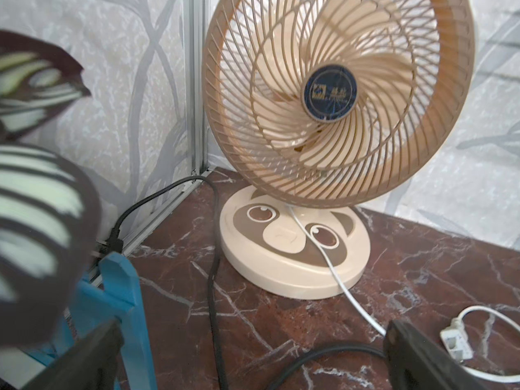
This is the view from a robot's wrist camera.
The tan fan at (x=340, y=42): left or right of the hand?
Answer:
Right
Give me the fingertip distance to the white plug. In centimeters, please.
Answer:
29.4 cm
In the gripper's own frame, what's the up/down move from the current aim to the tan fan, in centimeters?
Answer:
Up by 7.9 cm
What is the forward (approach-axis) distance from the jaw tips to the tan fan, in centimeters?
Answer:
19.1 cm
